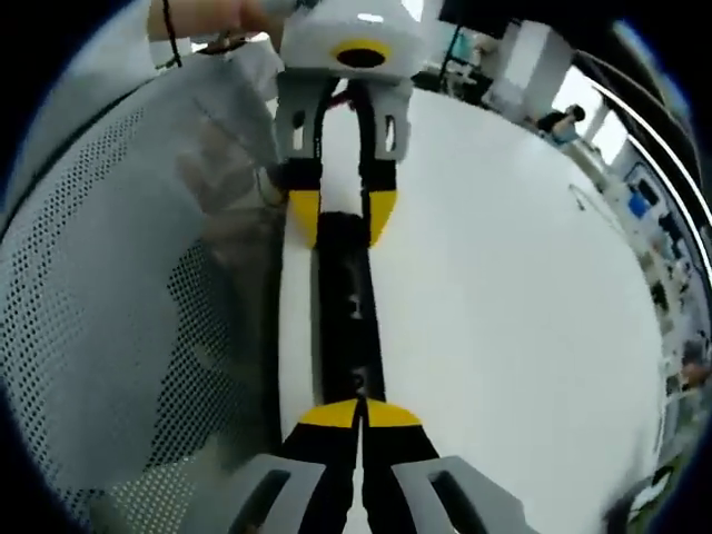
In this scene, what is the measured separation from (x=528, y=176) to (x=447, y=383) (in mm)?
438

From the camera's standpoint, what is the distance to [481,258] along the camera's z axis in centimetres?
20.6

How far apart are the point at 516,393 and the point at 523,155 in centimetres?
54.2

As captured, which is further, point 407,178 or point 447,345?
point 407,178

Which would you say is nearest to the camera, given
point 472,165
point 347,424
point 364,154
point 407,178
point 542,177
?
point 347,424

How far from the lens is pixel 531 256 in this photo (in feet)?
0.73

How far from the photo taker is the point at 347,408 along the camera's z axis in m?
0.10

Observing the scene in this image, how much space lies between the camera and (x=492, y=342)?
0.547 feet

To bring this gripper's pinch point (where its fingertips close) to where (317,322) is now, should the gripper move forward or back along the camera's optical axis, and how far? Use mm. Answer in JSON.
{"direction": "forward", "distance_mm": 28}

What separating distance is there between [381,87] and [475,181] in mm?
219

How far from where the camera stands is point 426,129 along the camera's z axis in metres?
0.34

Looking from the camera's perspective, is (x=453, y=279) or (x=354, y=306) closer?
(x=354, y=306)

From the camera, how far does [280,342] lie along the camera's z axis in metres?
0.14

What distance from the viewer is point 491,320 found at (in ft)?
0.58

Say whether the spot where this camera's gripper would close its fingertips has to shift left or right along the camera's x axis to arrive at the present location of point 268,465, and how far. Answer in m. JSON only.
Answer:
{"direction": "left", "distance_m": 0.036}

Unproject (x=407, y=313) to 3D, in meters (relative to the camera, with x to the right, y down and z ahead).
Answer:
(0.037, 0.021, 0.169)

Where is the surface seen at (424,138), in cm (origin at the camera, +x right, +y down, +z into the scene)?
(10.6, -23.4, 31.3)

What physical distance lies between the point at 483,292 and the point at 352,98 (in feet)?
0.63

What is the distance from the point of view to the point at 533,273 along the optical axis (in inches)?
8.31

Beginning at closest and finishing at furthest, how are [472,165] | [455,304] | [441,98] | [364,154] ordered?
1. [364,154]
2. [455,304]
3. [472,165]
4. [441,98]

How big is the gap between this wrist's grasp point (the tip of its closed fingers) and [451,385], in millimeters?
61

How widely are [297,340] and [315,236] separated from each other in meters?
0.08

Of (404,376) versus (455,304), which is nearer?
(404,376)

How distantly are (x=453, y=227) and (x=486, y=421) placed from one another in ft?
0.59

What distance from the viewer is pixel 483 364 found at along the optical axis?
157mm

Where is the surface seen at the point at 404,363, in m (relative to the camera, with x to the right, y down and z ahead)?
(0.032, 0.054, 0.151)

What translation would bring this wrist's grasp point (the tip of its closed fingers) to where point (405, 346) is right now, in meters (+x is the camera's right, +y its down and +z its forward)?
(0.022, -0.012, 0.029)
